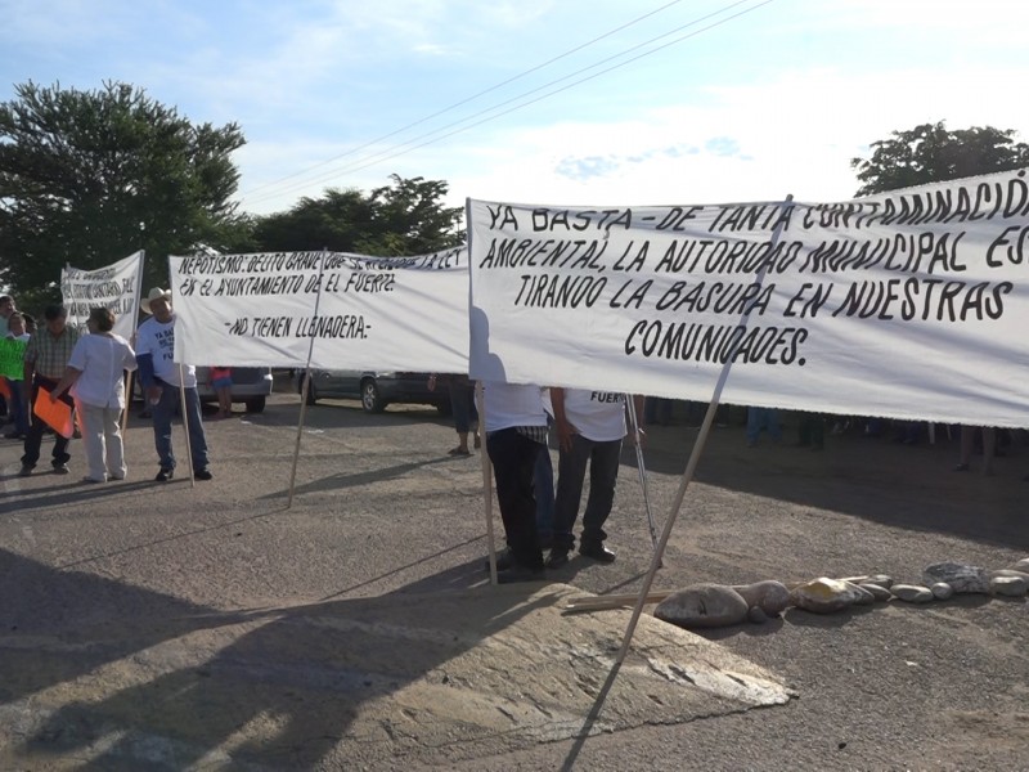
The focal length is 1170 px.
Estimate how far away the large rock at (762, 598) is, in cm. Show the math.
Edge pixels: (735, 590), (789, 591)
Actual size ≈ 32.1 cm
Size in pixels = √((789 − 735)² + (591 − 590)²) = 54 px
Depth = focal length × actual size ÷ size in pixels = 1170 × 32.1 ÷ 54 = 695.5 cm
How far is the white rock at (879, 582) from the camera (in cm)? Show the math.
Edge pixels: (861, 583), (893, 580)
Actual size ≈ 20.7 cm
Size in pixels = √((893 − 861)² + (583 − 580)²) = 32 px
Depth = focal length × actual size ÷ size in pixels = 1170 × 20.7 ÷ 32 = 756.8 cm
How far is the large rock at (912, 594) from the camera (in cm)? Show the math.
Edge pixels: (889, 591), (934, 596)
Actual size ≈ 28.3 cm
Size in pixels = √((934 − 889)² + (596 − 591)²) = 45 px
Depth = focal length × actual size ÷ size in pixels = 1170 × 28.3 ÷ 45 = 735.8 cm
